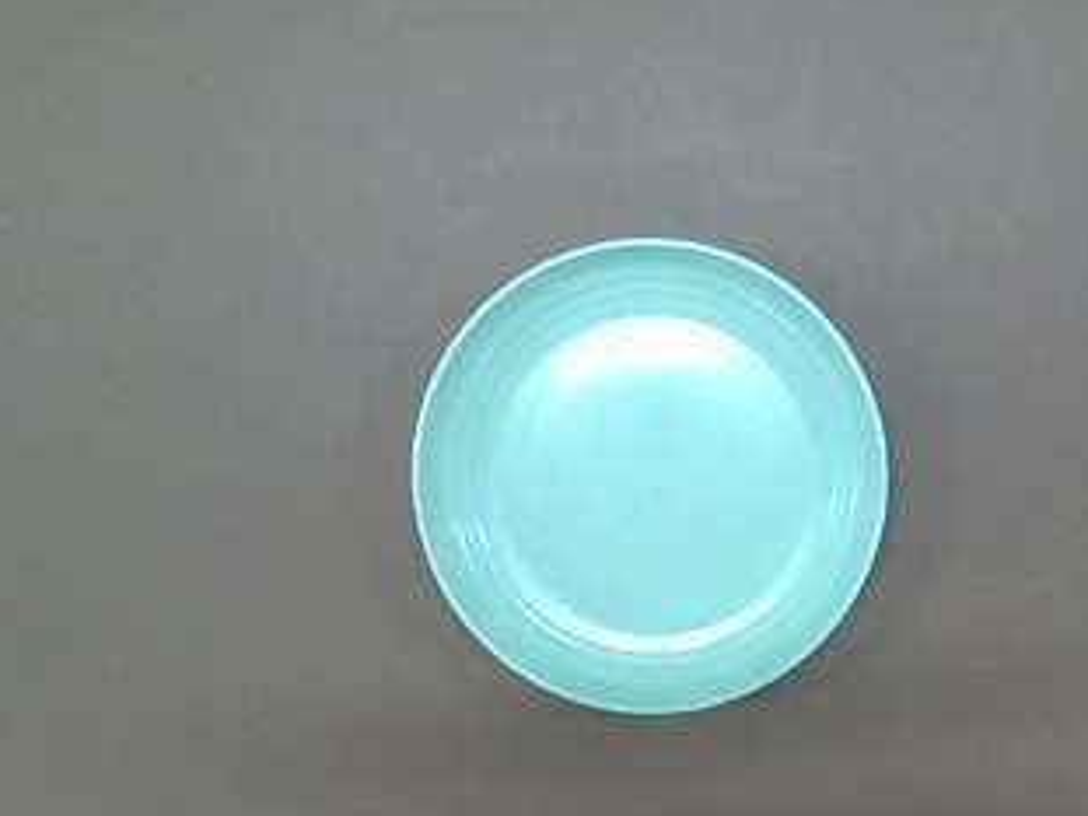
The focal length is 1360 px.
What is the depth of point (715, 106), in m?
0.568
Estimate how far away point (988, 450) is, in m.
0.588
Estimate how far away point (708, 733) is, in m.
0.601
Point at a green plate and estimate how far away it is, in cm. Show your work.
Pixel: (652, 453)
Edge pixels: (650, 239), (650, 712)
Apparent size = 712 - 239 = 473 px
Actual size ≈ 19.7 cm
Distance = focal length · actual size / apparent size = 1360 · 19.7 / 473 = 56.6 cm
